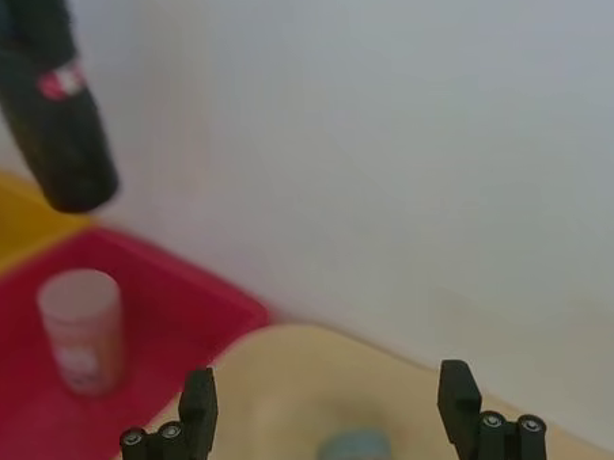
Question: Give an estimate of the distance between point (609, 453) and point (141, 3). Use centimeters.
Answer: 38 cm.

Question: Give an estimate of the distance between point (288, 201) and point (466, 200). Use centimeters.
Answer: 12 cm.

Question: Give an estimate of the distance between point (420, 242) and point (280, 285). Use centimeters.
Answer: 12 cm.

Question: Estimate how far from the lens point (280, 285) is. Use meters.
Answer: 0.38 m.

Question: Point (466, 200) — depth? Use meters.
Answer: 0.28 m.

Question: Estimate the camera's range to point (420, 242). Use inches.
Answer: 12 in.

